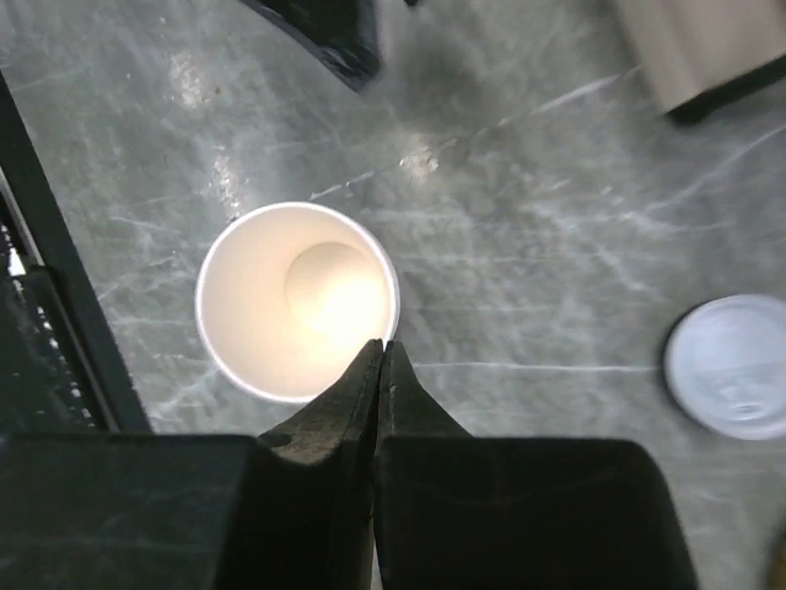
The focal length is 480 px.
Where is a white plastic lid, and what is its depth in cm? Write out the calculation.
Pixel: (725, 361)
Endpoints: (725, 299), (725, 434)
Size in pixels = 434 - 299 = 135 px
Real size ≈ 8.8 cm
Distance from the camera = focal length * real size / size in pixels = 480 * 8.8 / 135 = 31.3 cm
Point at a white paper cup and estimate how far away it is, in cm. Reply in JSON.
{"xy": [299, 285], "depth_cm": 32.4}
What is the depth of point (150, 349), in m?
0.342
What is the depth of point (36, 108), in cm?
33.2
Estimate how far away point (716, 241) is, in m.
0.335
